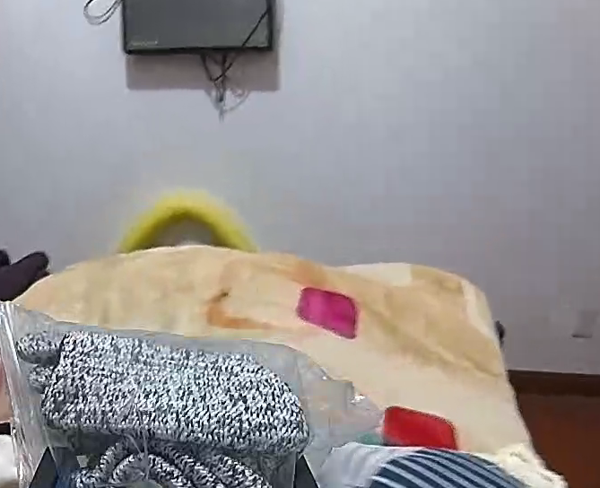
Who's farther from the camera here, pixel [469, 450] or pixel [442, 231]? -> pixel [442, 231]
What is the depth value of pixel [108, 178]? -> 1.52 meters
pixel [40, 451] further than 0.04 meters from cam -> yes
